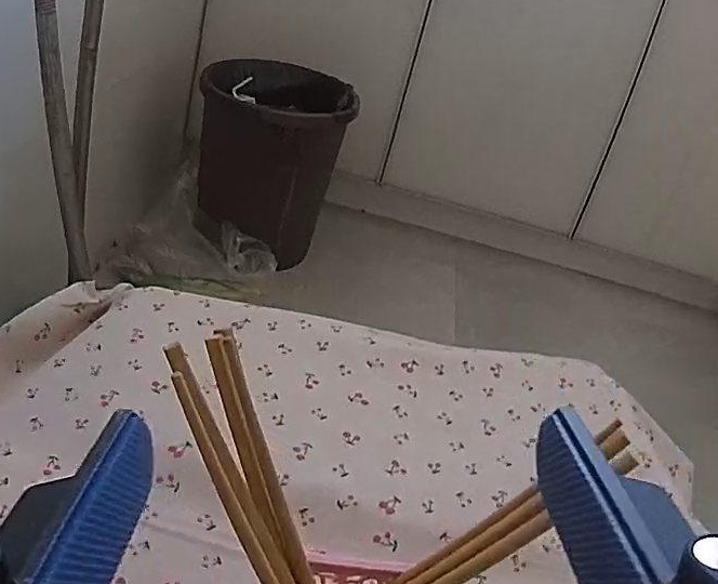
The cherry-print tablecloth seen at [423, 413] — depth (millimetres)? 538
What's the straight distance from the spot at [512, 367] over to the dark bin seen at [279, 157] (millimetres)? 524
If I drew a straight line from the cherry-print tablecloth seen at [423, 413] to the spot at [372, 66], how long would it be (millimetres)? 800
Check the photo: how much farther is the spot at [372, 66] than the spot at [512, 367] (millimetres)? 544
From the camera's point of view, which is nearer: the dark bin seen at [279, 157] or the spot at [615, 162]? dark bin seen at [279, 157]
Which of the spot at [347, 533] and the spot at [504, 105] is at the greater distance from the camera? spot at [504, 105]
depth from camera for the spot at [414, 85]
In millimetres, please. 1168
